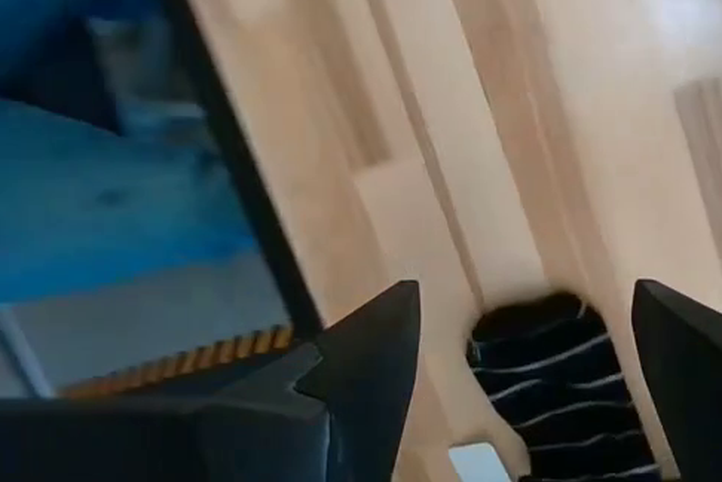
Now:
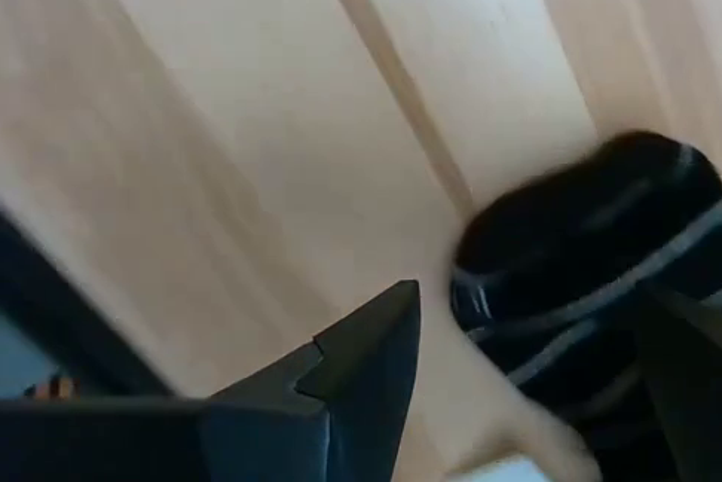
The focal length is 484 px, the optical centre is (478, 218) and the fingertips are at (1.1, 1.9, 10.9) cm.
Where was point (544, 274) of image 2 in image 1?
[510, 349]
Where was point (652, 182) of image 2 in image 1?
[567, 320]
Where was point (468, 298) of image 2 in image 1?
[472, 351]
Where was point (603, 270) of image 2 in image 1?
[543, 353]
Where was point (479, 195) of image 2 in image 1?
[488, 303]
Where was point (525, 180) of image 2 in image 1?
[510, 302]
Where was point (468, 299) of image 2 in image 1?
[472, 352]
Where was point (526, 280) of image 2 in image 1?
[503, 349]
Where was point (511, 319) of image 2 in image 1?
[492, 367]
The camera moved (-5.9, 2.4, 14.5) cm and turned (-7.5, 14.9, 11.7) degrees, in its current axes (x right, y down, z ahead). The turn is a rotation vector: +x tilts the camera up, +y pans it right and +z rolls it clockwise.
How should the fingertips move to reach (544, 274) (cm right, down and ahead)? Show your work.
In image 1: (510, 349)
Lens distortion: small
Corrected for the turn = (510, 349) rotated by (7.5, -14.9, -11.7) degrees = (404, 288)
Disparity in x = 404 − 544 = -140 px
Pixels from centre = 404 − 478 = -74 px
Depth = (focal length × move right − pixels from centre × move ahead) ÷ disparity = (484 × (-5.9) − (-74) × 14.5) ÷ (-140) = (-2855.6 − (-1073)) ÷ (-140) = -1782.6 ÷ (-140) = 12.7 cm
Right of the camera = (x − centre x) × depth ÷ focal length = (544 − 478) × 12.7 ÷ 484 = 1.7 cm
Down from the camera = (y − centre y) × depth ÷ focal length = (274 − 218) × 12.7 ÷ 484 = 1.5 cm
Offset = (right, down, depth) − fingertips = (1.7, 1.5, 12.7) − (1.1, 1.9, 10.9) = (0.6, -0.4, 1.8) cm
If I closed now, would that point be between the fingertips? no
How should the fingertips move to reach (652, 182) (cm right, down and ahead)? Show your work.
In image 1: (567, 320)
Lens distortion: small
Corrected for the turn = (567, 320) rotated by (7.5, -14.9, -11.7) degrees = (452, 247)
Disparity in x = 452 − 652 = -200 px
Pixels from centre = 452 − 478 = -26 px
Depth = (focal length × move right − pixels from centre × move ahead) ÷ disparity = (484 × (-5.9) − (-26) × 14.5) ÷ (-200) = (-2855.6 − (-377)) ÷ (-200) = -2478.6 ÷ (-200) = 12.4 cm
Right of the camera = (x − centre x) × depth ÷ focal length = (652 − 478) × 12.4 ÷ 484 = 4.5 cm
Down from the camera = (y − centre y) × depth ÷ focal length = (182 − 218) × 12.4 ÷ 484 = -0.9 cm
Offset = (right, down, depth) − fingertips = (4.5, -0.9, 12.4) − (1.1, 1.9, 10.9) = (3.4, -2.8, 1.5) cm
If I closed now, would that point be between the fingertips? no
